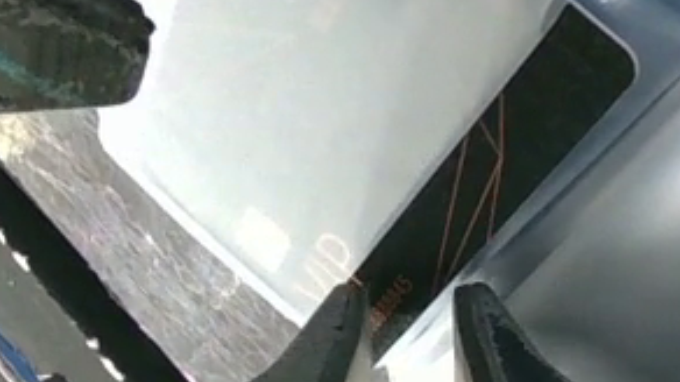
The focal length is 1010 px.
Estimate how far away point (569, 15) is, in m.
0.111
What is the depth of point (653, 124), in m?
0.114
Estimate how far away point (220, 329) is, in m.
0.231
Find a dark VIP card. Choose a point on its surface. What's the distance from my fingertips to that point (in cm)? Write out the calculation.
Where the fingertips would meet: pixel (413, 304), depth ≈ 14.9 cm
Dark VIP card: pixel (574, 78), depth ≈ 11.5 cm
Ahead = object depth - fingertip depth = 11.5 - 14.9 = -3.4 cm
Right of the fingertips ≈ 1.9 cm
Down from the fingertips ≈ -3.0 cm
Straight-line distance = sqrt(ahead^2 + right^2 + down^2) = sqrt((-3.4)^2 + 1.9^2 + (-3.0)^2) = 4.9 cm
